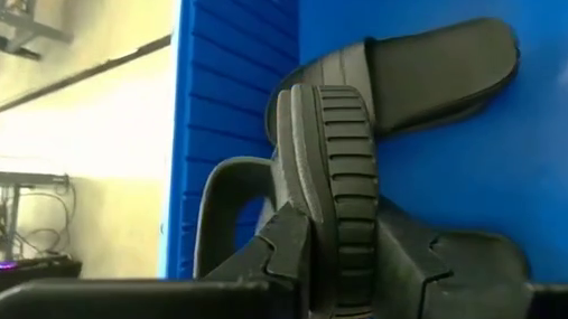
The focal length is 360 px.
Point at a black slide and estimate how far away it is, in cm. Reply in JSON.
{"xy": [427, 76], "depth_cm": 34.8}
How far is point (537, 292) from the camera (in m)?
0.04
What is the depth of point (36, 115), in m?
3.04
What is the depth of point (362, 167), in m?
0.09
